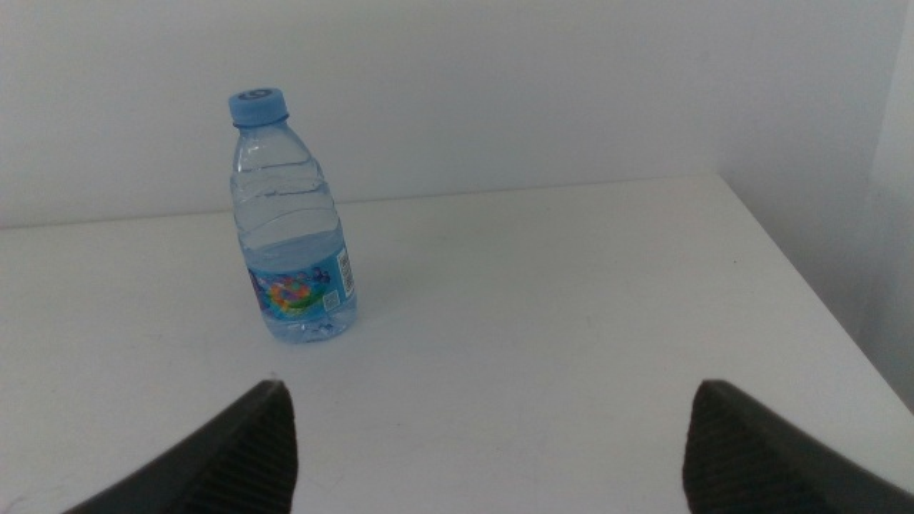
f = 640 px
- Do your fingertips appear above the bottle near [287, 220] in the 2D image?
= no
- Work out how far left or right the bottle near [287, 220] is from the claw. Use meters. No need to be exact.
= 0.11 left
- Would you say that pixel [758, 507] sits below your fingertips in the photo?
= yes
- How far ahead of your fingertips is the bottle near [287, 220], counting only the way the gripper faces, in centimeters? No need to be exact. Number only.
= 29
